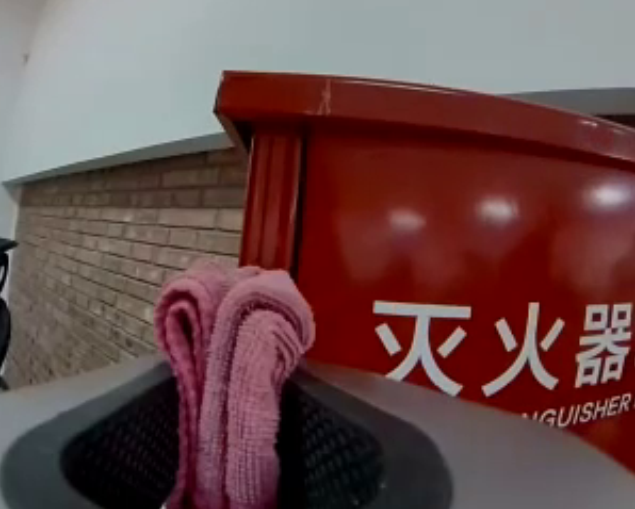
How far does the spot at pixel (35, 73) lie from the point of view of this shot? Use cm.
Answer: Approx. 125.5 centimetres
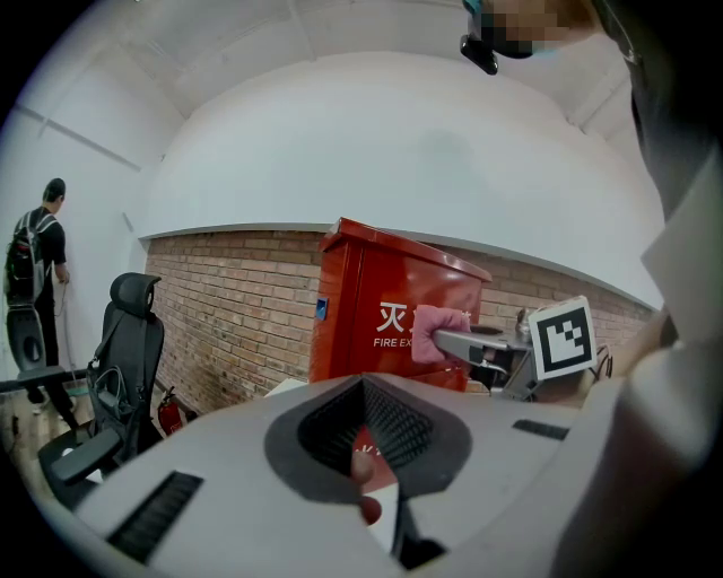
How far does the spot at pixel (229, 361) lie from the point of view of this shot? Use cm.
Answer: Approx. 79.1 centimetres
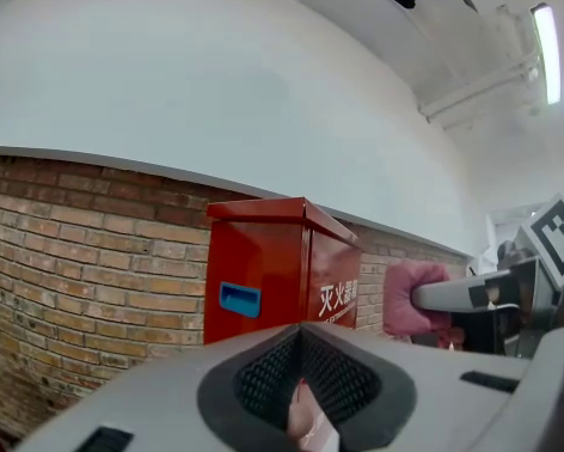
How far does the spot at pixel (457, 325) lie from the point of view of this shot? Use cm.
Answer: Approx. 12.3 centimetres
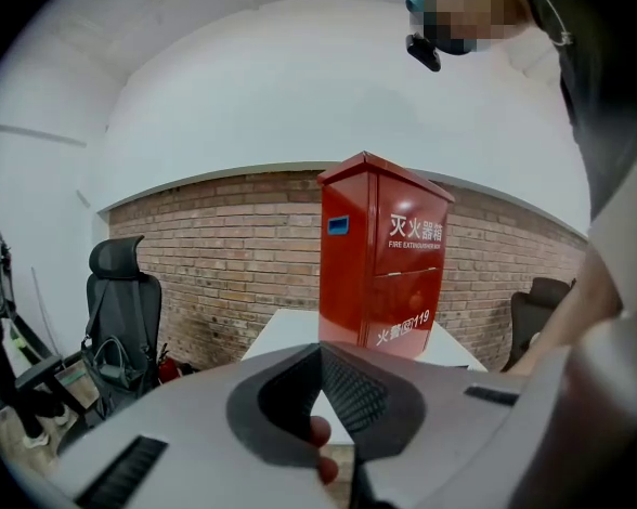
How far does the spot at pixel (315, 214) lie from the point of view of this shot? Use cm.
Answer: Approx. 77.4 centimetres
